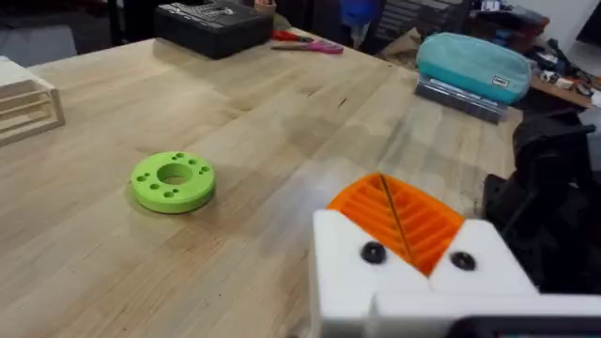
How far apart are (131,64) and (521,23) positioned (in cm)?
158.1

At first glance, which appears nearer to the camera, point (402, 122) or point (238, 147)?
point (238, 147)

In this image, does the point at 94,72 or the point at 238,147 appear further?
the point at 94,72

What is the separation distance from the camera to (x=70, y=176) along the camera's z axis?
1.227 ft

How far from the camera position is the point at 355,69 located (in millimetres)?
826

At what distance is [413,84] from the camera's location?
0.831 meters

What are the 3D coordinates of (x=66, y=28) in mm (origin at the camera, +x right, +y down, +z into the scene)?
(-897, -557, 1322)

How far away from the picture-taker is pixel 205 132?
1.615 ft

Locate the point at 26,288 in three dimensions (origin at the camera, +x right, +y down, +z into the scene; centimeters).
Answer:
(-21.6, 9.3, 27.2)

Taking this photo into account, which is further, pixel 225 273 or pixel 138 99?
pixel 138 99

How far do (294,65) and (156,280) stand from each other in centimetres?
59.0

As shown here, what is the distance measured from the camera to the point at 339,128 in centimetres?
58.3

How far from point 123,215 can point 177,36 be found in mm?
496

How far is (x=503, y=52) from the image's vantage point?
74.7 cm

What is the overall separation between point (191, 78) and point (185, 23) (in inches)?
5.97

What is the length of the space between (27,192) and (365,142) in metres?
0.448

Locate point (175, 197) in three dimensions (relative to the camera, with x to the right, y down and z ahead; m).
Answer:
(-0.127, 0.026, 0.354)

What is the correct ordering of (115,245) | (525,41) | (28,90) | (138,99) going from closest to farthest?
1. (115,245)
2. (28,90)
3. (138,99)
4. (525,41)

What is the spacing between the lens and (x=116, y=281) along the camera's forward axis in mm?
292

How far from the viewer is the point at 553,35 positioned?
1.677 meters

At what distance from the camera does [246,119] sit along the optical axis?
1.783ft

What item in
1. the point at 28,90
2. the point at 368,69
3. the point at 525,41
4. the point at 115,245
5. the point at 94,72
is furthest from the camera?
the point at 525,41

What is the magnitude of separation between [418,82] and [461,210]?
39.9 centimetres
